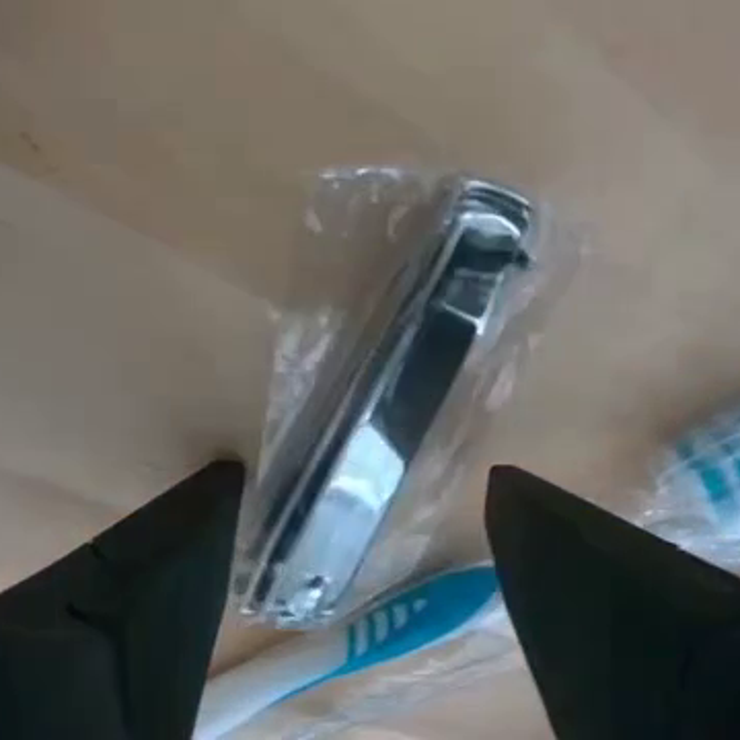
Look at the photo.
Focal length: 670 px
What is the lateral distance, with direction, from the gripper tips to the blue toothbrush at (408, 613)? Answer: Right: 0.6 cm.
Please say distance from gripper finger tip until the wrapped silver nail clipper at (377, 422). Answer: ~3.0 cm.
